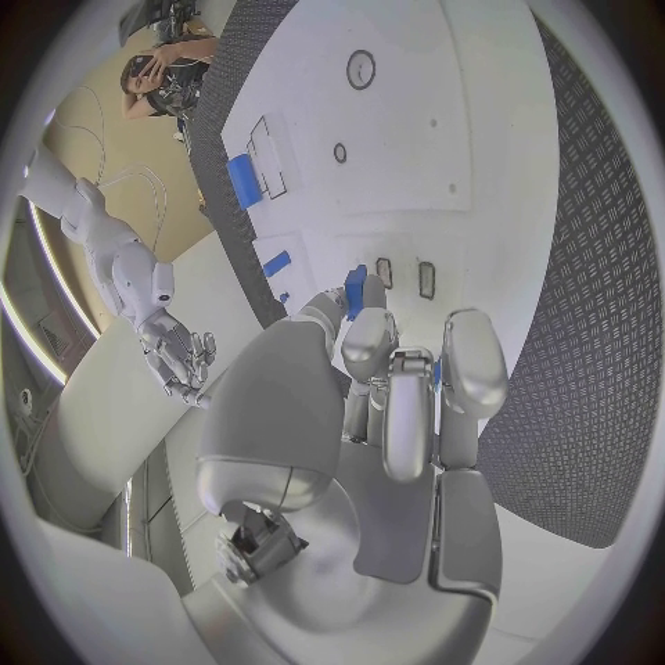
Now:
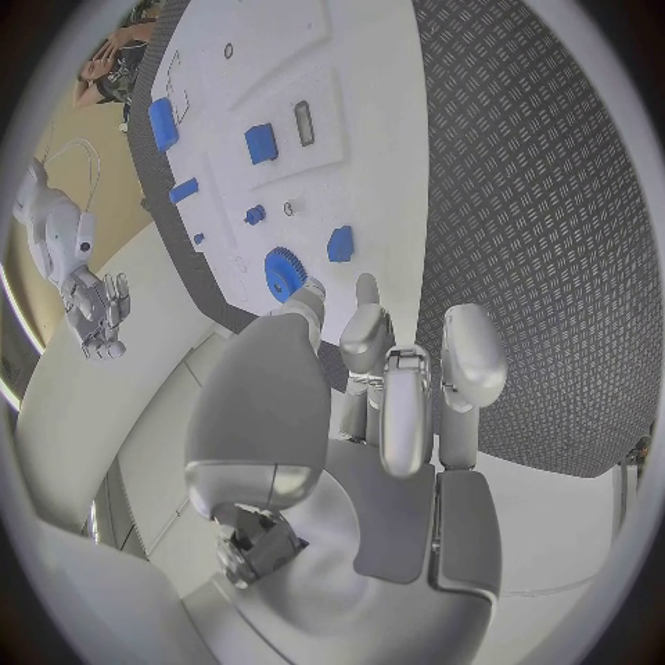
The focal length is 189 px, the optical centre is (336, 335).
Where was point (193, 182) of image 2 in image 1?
[284, 255]
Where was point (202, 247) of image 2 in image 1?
[285, 302]
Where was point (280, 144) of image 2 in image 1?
[397, 278]
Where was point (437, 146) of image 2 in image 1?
[532, 331]
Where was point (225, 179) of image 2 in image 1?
[323, 265]
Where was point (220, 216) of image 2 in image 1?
[313, 292]
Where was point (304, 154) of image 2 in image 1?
[421, 299]
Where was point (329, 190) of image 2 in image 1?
[437, 332]
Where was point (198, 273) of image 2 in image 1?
[272, 309]
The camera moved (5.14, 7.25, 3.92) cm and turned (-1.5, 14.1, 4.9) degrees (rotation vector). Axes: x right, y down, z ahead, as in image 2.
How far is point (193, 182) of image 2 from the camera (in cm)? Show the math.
Match in image 1: (284, 255)
Lens distortion: too large to triangulate
Estimated depth ≈ 16.6 cm
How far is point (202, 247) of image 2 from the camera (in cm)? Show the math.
Match in image 1: (285, 302)
Lens distortion: too large to triangulate
Estimated depth ≈ 26.1 cm
